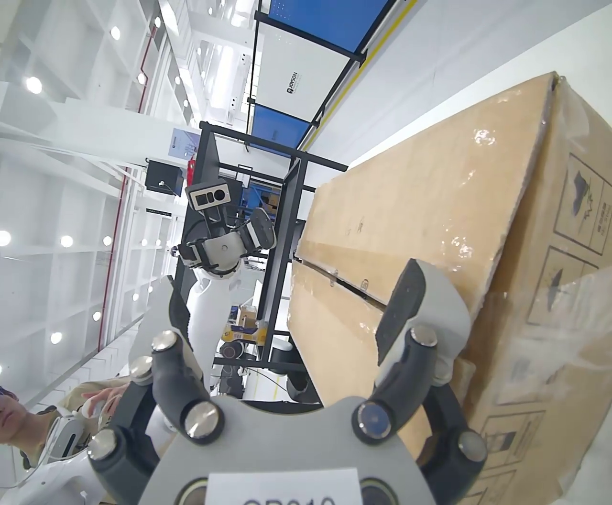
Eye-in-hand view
* **the surface at x=278, y=259 / the surface at x=113, y=250 distance:** 4.919 m
* **3D distance between the surface at x=205, y=198 and the surface at x=385, y=265:** 0.311 m
* **depth at the surface at x=270, y=165:** 4.068 m
* **viewer distance to the surface at x=113, y=250:** 4.350 m
* **the surface at x=43, y=215 range from camera:** 2.987 m
